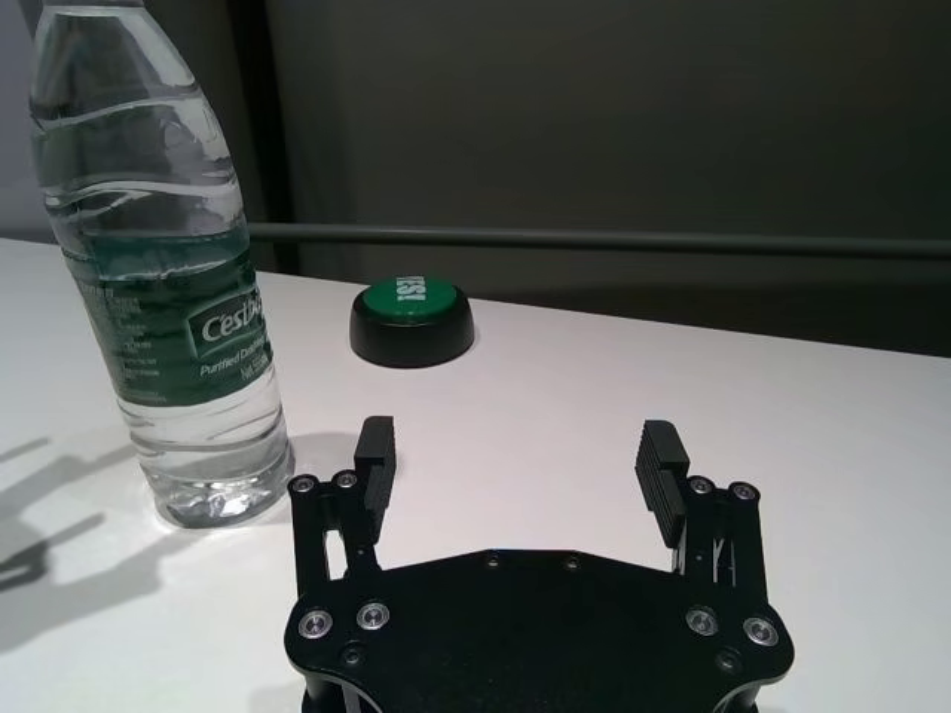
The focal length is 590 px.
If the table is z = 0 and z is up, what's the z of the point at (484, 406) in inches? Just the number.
0.0
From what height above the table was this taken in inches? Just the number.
7.7
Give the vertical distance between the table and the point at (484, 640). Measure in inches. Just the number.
4.2
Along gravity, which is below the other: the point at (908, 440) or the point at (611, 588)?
point at (908, 440)
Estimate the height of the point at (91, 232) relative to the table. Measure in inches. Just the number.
5.4
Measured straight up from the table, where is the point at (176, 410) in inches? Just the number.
2.6
